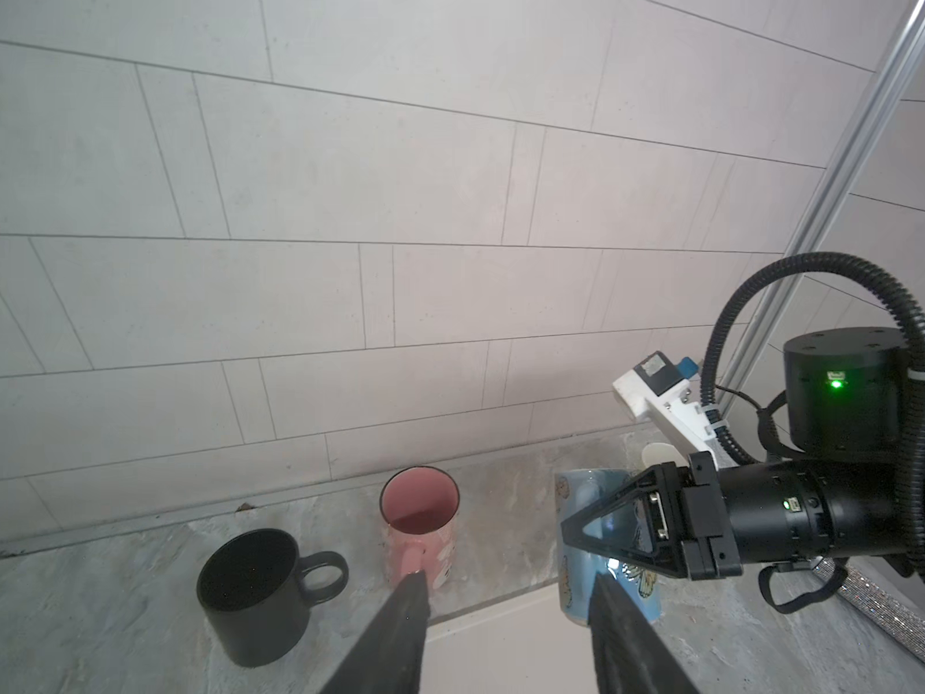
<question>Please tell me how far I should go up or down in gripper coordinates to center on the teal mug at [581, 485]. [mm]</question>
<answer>For the arm to point straight at the teal mug at [581, 485], its up/down shift in the gripper's own frame is 128 mm down.</answer>
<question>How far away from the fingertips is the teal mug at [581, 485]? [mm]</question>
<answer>I estimate 218 mm.</answer>
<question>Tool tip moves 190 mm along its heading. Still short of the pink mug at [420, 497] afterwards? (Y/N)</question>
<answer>Y</answer>
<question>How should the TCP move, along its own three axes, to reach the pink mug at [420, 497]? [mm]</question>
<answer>In the end effector's own frame, reaching the pink mug at [420, 497] takes a move of 108 mm left, 255 mm down and 285 mm forward.</answer>
